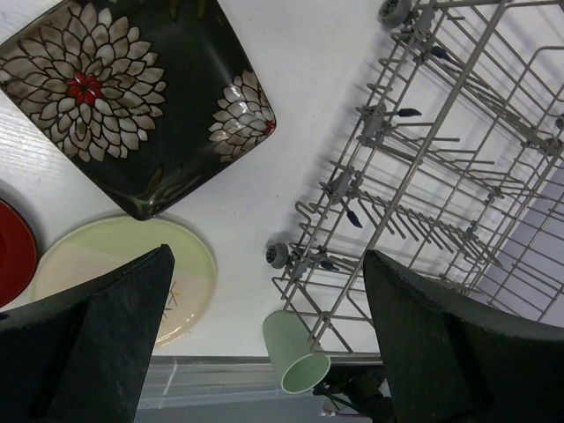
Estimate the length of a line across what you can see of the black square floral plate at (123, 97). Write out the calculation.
Actual size ≈ 19.6 cm
Edges: (56, 146), (229, 24)
Size in the image = √((229 − 56)² + (146 − 24)²) = 212 px
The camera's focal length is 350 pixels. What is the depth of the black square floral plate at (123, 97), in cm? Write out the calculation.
Depth = focal length × actual size ÷ size in the image = 350 × 19.6 ÷ 212 = 32.4 cm
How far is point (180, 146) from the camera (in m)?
0.368
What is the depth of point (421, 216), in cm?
56.7
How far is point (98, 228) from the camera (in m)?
0.373
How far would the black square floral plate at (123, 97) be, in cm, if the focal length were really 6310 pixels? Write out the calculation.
Depth = focal length × actual size ÷ size in the image = 6310 × 19.6 ÷ 212 = 583.4 cm
